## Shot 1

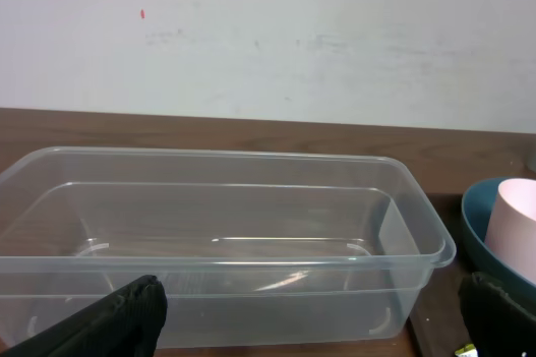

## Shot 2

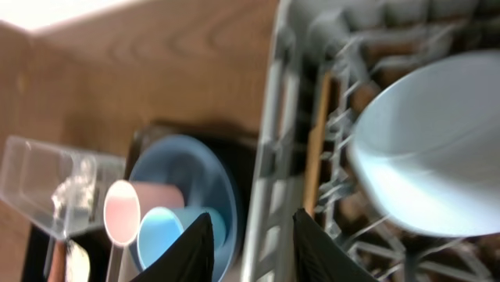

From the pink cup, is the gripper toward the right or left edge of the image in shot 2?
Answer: right
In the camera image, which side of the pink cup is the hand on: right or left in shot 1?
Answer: left
